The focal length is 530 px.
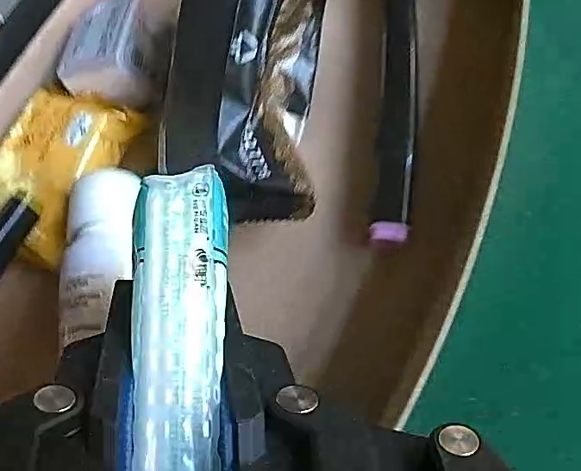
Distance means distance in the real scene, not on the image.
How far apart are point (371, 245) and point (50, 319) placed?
12.6cm

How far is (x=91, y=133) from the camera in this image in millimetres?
189

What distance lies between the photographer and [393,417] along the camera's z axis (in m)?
0.13

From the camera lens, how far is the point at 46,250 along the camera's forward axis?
0.18 metres

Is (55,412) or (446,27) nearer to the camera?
(55,412)

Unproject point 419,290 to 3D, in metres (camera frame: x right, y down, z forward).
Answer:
(0.042, 0.018, 0.166)

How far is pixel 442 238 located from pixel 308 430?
4.26 inches

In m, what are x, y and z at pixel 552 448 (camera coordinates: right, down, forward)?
(0.084, 0.067, 0.141)

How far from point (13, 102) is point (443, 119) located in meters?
0.19

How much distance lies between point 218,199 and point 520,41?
0.12 m

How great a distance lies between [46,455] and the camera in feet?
0.22

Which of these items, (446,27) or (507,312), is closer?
(507,312)

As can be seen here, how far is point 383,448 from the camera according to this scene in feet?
0.27

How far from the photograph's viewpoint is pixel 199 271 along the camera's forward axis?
97 mm

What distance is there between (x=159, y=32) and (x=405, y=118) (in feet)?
0.38

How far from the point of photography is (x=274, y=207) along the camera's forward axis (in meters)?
0.17

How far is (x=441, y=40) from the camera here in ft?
0.65

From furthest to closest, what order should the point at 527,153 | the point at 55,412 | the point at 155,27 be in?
the point at 155,27
the point at 527,153
the point at 55,412

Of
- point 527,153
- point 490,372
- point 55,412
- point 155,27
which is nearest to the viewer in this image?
point 55,412

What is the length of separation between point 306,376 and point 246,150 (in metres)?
0.07

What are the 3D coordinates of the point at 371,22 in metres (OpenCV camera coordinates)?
(0.037, -0.087, 0.209)

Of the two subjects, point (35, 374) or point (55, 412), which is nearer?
point (55, 412)

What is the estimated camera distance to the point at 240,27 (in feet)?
0.52
